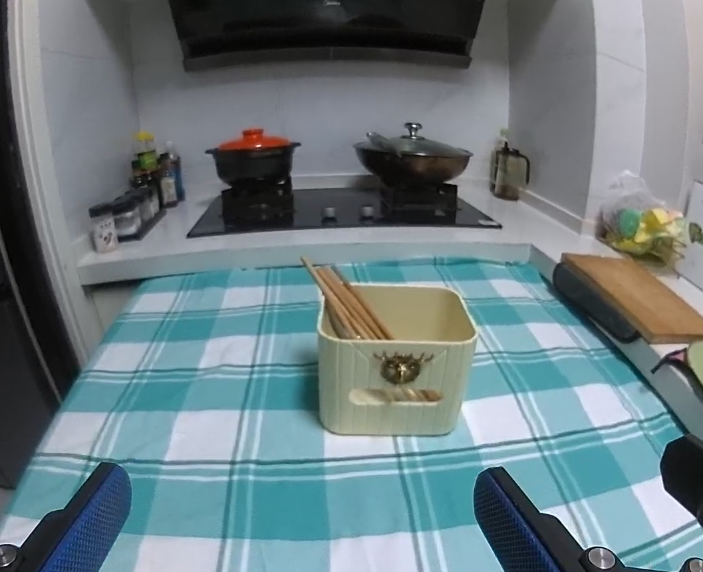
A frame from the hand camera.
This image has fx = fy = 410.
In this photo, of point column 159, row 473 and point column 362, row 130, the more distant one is point column 362, row 130.
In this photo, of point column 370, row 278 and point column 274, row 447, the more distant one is point column 370, row 278.
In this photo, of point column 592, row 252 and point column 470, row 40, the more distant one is point column 470, row 40.
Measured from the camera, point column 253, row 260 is 816 millimetres away.
